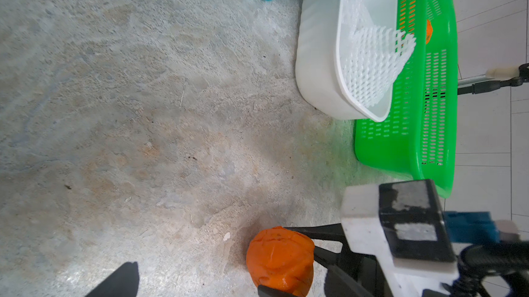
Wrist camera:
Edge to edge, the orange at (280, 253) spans 2.4 inches.
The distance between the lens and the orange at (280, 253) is 7.3 inches.
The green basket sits 11.3 inches from the camera.
